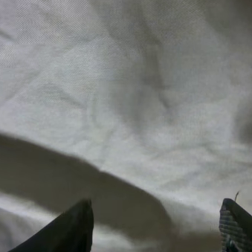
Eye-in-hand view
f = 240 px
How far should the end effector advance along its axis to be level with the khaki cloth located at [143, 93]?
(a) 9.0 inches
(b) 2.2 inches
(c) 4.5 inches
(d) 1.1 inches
(d)
